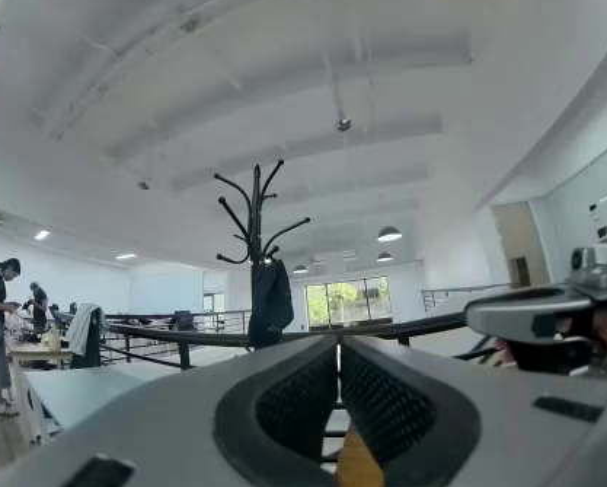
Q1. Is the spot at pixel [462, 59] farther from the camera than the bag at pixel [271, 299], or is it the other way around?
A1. Probably the spot at pixel [462, 59].

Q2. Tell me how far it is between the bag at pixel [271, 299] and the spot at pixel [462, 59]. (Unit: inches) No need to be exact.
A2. I get 133 inches.

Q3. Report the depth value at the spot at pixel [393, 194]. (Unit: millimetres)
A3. Roughly 4939 millimetres.

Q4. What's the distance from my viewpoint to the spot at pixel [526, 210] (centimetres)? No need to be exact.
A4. About 279 centimetres.

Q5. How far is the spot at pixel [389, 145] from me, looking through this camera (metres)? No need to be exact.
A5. Close to 3.53 metres.

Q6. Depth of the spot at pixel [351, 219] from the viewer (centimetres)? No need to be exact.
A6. The depth is 611 centimetres.

